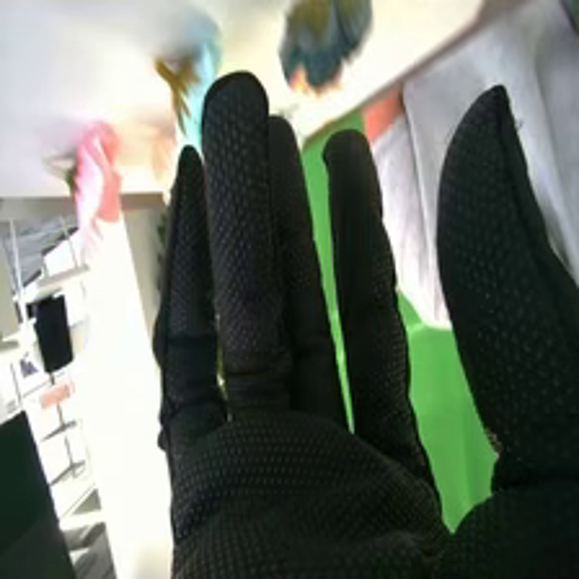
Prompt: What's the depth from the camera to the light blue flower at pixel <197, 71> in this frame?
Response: around 13.6cm

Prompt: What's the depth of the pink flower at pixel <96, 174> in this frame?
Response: around 15.9cm

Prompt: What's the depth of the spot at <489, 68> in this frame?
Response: around 51.1cm

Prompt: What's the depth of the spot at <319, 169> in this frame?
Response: around 121.3cm

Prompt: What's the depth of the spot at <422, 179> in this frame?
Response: around 54.2cm

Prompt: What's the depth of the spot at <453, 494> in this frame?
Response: around 125.5cm

